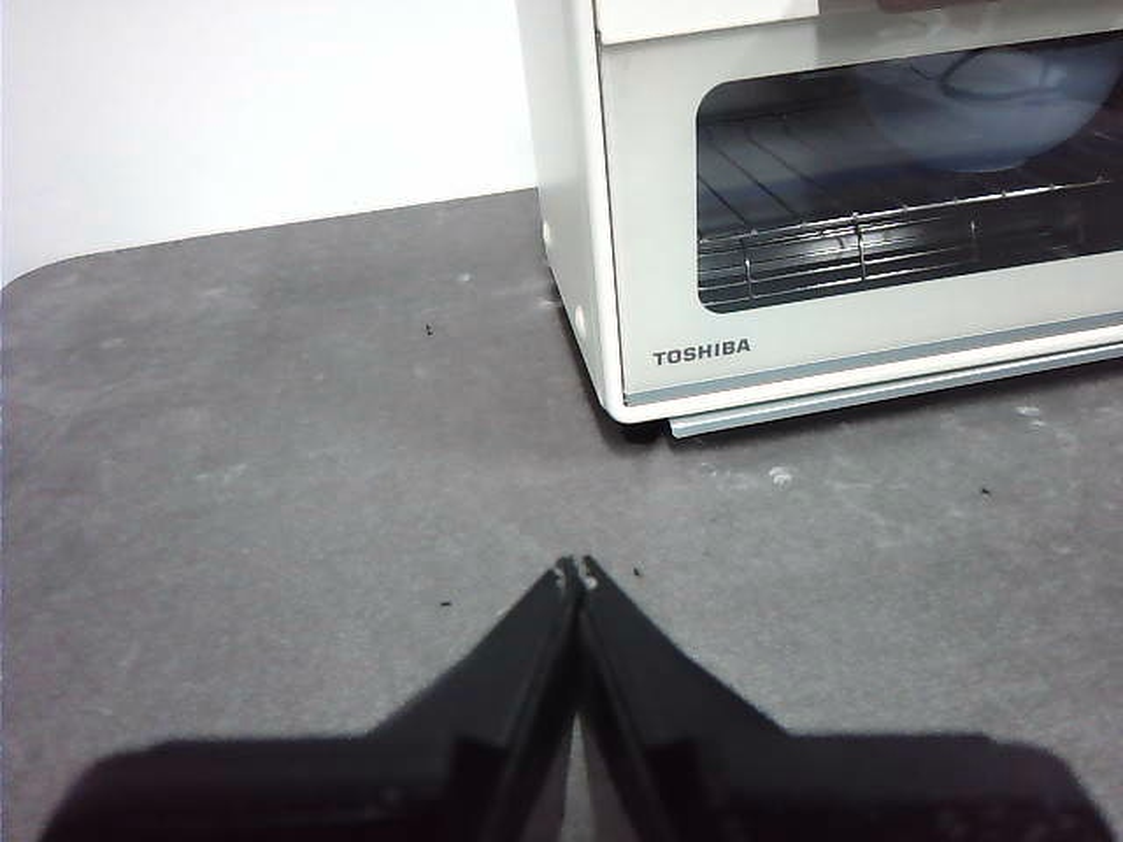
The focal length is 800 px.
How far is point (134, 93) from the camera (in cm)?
64.0
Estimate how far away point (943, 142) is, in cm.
30.3
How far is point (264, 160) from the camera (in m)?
0.685
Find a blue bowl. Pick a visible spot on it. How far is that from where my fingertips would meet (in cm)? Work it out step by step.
Where the fingertips would meet: at (580, 613), depth ≈ 12.3 cm
Blue bowl: at (979, 109), depth ≈ 29.8 cm
Ahead = object depth - fingertip depth = 29.8 - 12.3 = 17.5 cm
Right of the fingertips ≈ 15.0 cm
Down from the fingertips ≈ -14.6 cm
Straight-line distance = √(ahead² + right² + down²) = √(17.5² + 15.0² + (-14.6)²) = 27.3 cm
